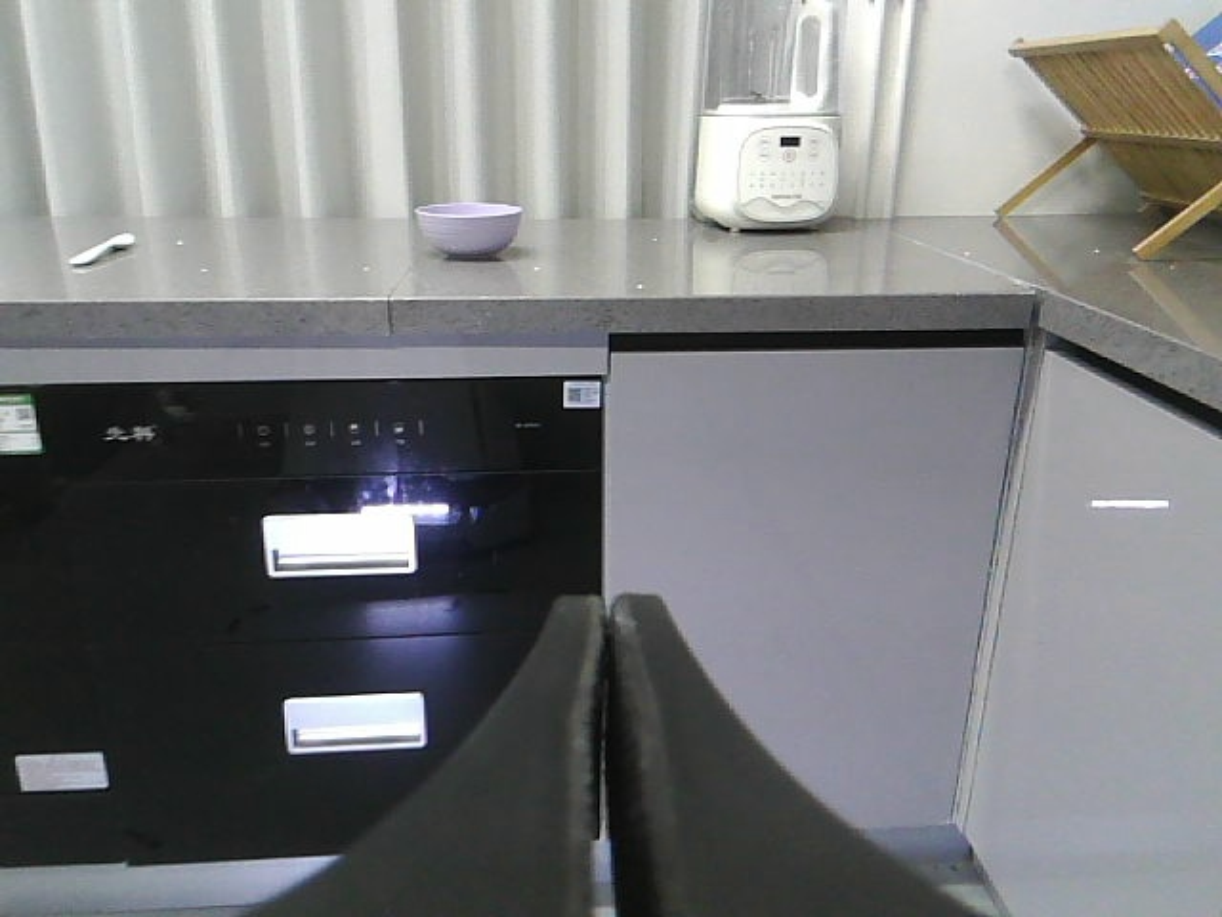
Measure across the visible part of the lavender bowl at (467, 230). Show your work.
Actual size ≈ 11.4 cm
Edges: (422, 230), (516, 230)
Size in the image = 516 − 422 = 94 px
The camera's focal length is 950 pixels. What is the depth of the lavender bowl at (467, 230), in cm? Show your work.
Depth = focal length × actual size / size in the image = 950 × 11.4 / 94 = 115.2 cm
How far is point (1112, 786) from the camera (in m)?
0.921
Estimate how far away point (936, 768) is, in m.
1.244
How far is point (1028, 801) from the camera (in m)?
1.089
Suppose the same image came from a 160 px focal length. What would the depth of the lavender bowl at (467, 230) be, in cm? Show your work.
Depth = focal length × actual size / size in the image = 160 × 11.4 / 94 = 19.4 cm
